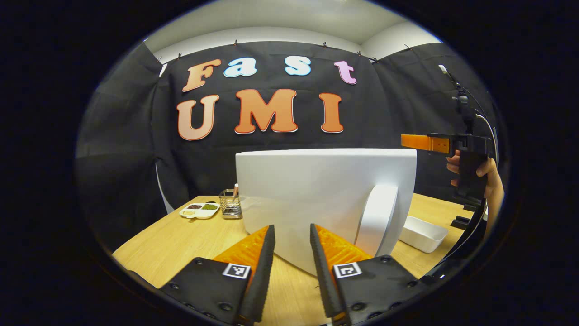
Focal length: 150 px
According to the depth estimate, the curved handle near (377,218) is 9.5 cm from the camera.
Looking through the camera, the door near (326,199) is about 15.9 cm away.
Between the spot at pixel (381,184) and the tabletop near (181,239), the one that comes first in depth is the spot at pixel (381,184).
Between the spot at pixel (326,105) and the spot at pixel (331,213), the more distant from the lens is the spot at pixel (326,105).
